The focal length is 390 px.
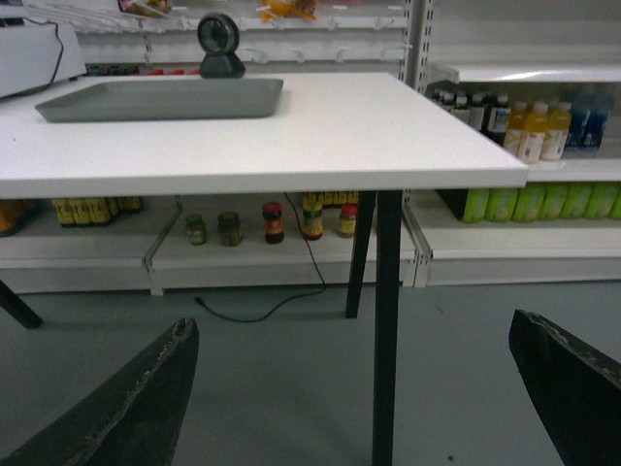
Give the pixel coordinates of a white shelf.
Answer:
[524,71]

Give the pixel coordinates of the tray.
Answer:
(159, 98)

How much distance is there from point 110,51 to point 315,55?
70.9 centimetres

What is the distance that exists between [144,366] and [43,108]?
66.7 centimetres

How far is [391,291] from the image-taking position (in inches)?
26.43

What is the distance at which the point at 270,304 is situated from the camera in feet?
4.383

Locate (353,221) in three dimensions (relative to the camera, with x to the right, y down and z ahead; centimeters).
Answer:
(12.3, -6.0, 135.1)

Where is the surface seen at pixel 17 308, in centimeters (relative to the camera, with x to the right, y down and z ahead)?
(-91.1, 21.1, 116.7)

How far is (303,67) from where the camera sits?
1376mm

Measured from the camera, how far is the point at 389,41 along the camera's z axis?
1350mm

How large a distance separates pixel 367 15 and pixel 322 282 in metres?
0.925

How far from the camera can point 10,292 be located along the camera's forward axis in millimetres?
1137

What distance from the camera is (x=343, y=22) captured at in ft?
4.269

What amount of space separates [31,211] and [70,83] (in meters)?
0.918

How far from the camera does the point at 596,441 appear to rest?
74 mm

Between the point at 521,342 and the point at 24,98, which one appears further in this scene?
the point at 24,98

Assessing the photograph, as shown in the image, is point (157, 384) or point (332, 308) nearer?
point (157, 384)

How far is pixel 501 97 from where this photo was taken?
1.243 m
